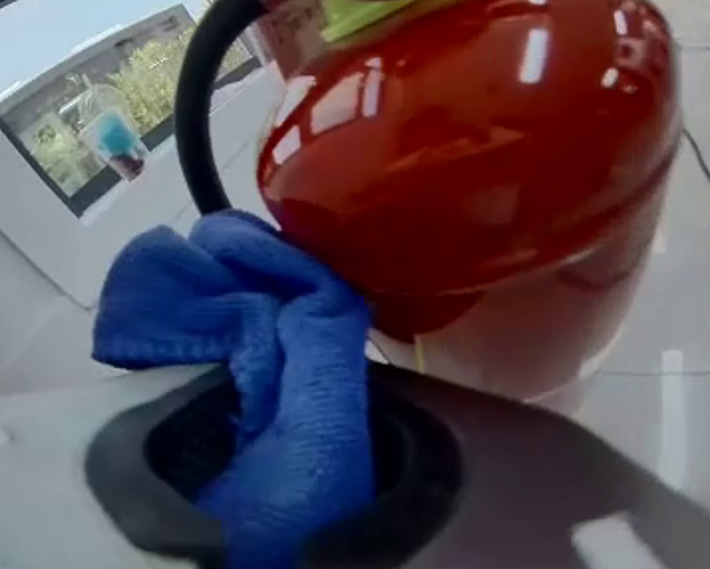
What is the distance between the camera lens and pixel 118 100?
35.7 cm

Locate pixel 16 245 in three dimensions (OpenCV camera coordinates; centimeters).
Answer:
(-44.9, -2.0, 25.3)

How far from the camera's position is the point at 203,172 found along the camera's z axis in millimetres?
94

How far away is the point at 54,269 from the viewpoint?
0.995ft

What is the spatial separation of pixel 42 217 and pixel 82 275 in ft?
0.342

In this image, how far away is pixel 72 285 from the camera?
32.8 centimetres

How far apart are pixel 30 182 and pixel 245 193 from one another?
389 millimetres

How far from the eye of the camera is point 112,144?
351 millimetres

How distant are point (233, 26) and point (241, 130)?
558mm

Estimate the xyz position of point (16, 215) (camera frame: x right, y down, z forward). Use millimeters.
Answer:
(-449, -61, 245)

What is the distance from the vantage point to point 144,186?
39.2cm

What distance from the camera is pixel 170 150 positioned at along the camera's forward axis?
1.369 ft

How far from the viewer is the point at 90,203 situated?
511 millimetres

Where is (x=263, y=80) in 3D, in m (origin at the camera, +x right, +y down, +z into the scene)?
(-0.196, -0.458, 0.556)

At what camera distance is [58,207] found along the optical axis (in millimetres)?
291

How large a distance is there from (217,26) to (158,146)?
772mm
